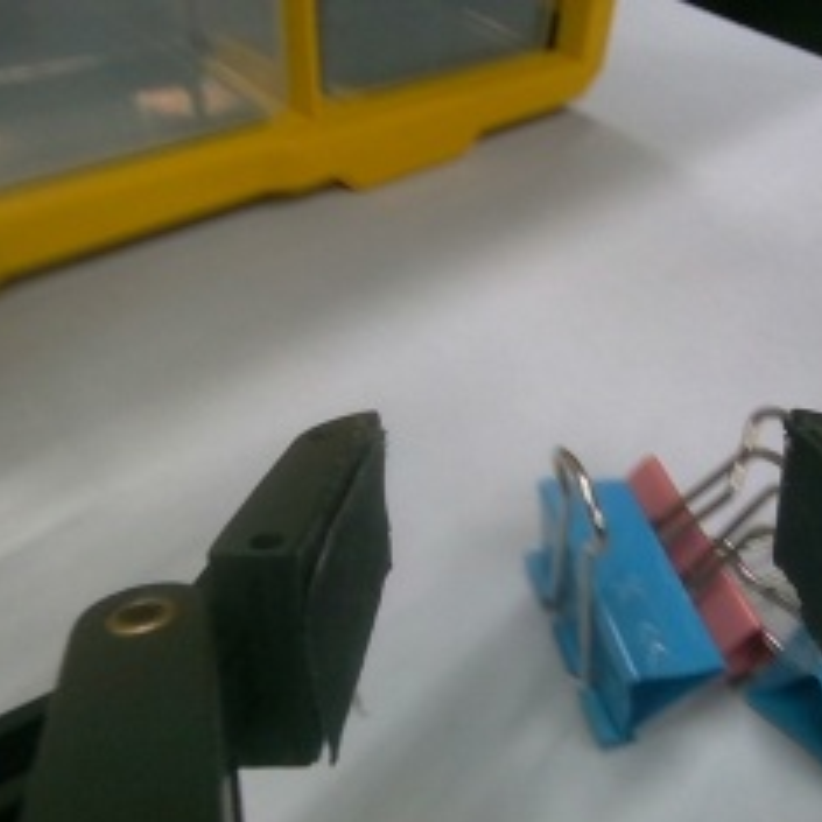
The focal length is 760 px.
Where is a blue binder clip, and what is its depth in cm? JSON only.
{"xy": [641, 655], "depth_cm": 12.1}
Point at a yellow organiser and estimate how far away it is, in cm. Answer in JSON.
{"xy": [61, 124], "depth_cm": 19.4}
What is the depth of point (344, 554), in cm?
7.9
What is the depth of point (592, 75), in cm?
31.1
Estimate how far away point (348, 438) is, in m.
0.093
